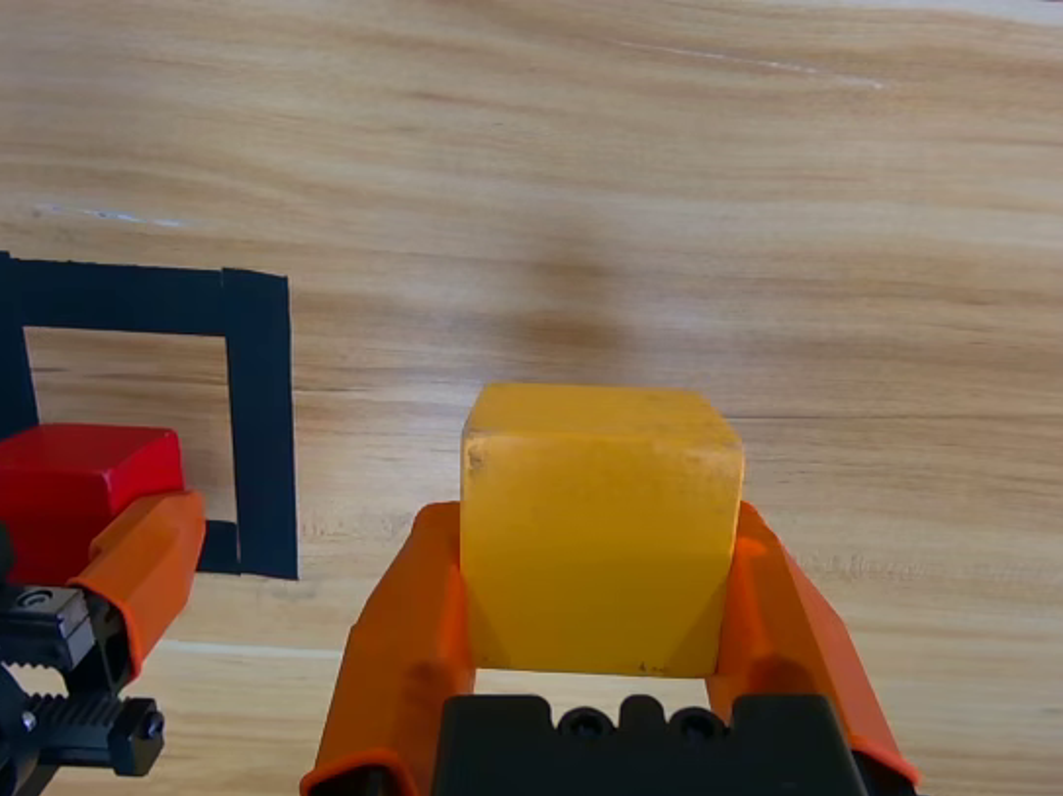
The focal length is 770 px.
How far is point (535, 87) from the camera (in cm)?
21.3
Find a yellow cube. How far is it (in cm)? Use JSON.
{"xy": [600, 489], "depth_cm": 11.7}
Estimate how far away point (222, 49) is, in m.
0.209
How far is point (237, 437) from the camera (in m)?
0.247
